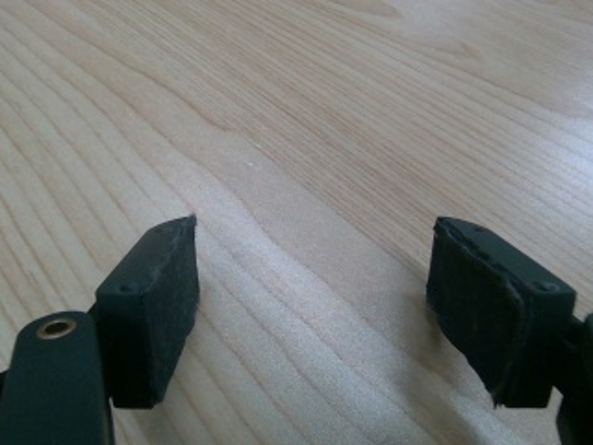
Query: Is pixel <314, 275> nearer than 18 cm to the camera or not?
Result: Yes
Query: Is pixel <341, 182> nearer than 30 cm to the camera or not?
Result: Yes
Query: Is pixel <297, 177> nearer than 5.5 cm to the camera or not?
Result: No
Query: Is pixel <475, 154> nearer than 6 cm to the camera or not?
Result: No
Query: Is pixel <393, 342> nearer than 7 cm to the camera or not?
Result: No
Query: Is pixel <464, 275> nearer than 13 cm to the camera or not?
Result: Yes
